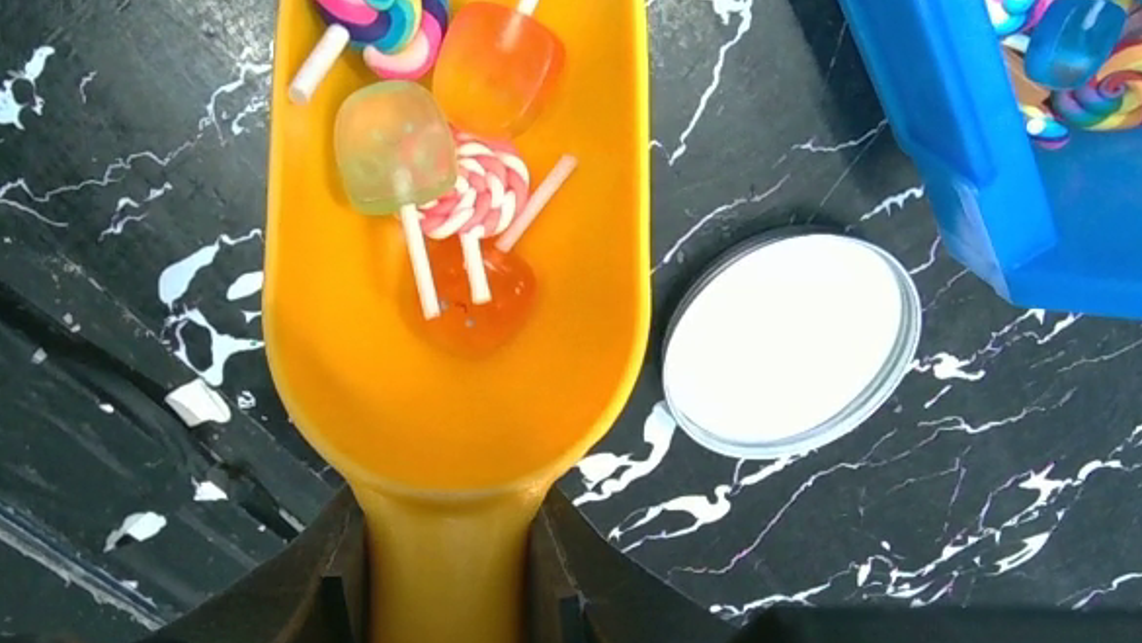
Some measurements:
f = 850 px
Calculate the distance from the white lid seen at [797, 323] to the blue bin seen at [1125, 225]. I need it in centimeters. Leave out the unit. -> 9.2
gripper aperture needed for the white lid? I need it in centimeters. Leave out the unit. -> 8.5
So which is further, the yellow scoop or the blue bin? -> blue bin
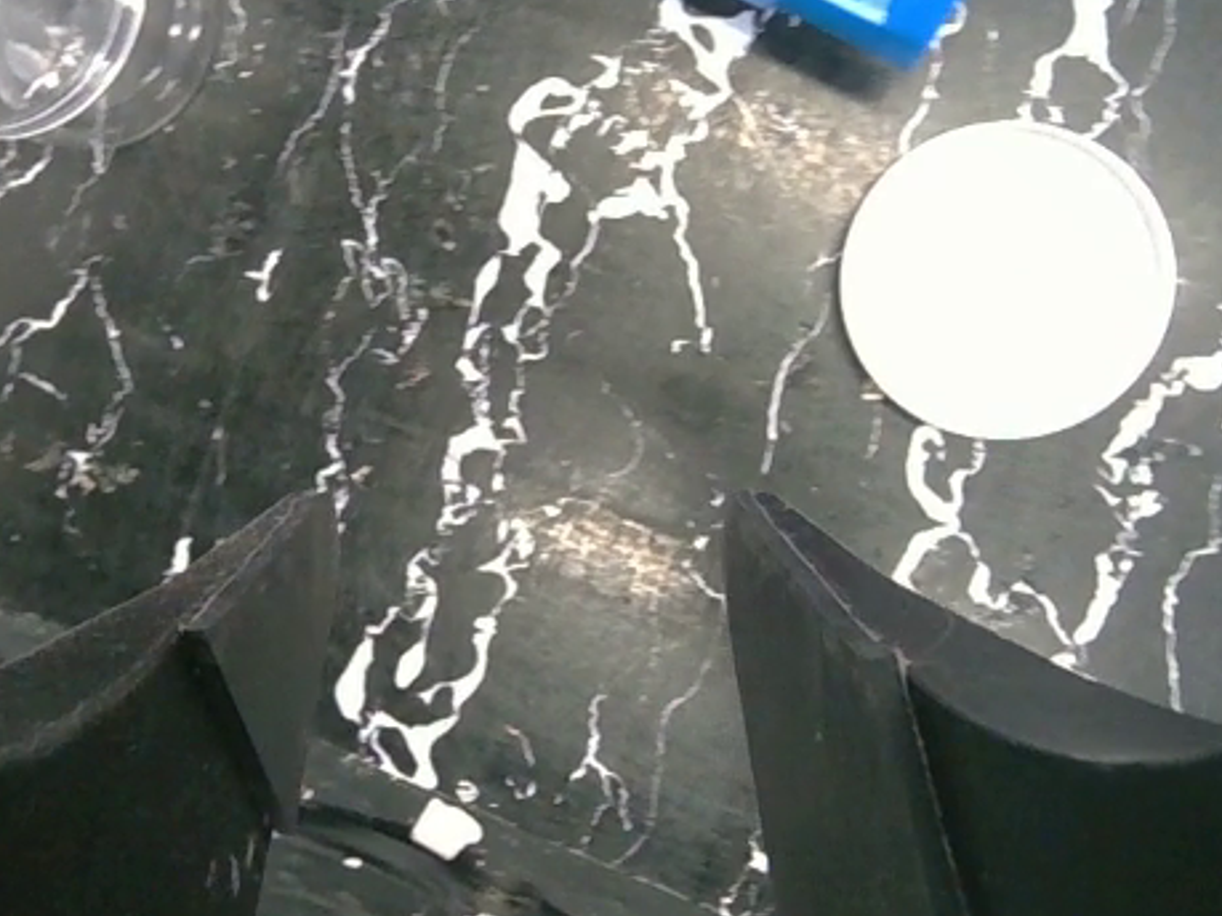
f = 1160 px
gripper aperture needed for the white round lid? I need it in centimeters. Leave out the unit. -> 8.8
